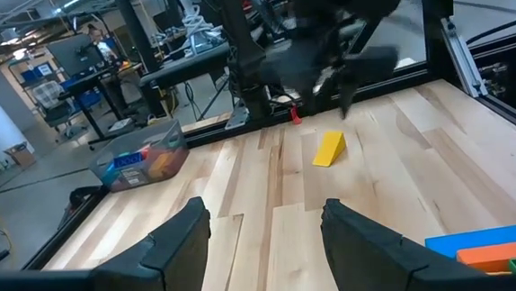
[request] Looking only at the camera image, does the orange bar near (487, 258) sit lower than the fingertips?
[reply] Yes.
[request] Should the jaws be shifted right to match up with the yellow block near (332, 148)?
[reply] Yes.
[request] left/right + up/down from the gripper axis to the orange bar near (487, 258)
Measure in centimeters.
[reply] 17.9 centimeters right / 9.0 centimeters down.
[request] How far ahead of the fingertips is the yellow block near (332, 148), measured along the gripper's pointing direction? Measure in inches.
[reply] 13.3 inches.
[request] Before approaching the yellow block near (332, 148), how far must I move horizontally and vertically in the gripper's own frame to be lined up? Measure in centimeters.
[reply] 13.3 centimeters right / 8.2 centimeters down.
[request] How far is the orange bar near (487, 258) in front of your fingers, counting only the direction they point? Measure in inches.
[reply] 3.4 inches.
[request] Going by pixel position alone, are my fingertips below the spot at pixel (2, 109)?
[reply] Yes.
